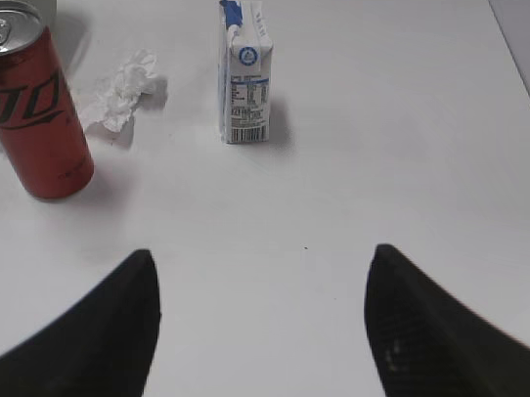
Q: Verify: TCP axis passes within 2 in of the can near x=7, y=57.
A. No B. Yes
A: A
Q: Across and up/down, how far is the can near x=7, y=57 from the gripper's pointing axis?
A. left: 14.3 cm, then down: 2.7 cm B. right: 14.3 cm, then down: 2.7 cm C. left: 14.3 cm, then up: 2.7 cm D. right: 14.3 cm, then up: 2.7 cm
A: C
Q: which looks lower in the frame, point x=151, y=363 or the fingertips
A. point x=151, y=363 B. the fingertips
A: A
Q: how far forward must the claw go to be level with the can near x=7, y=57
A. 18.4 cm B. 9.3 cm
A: A
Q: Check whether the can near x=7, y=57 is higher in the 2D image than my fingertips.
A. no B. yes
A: B
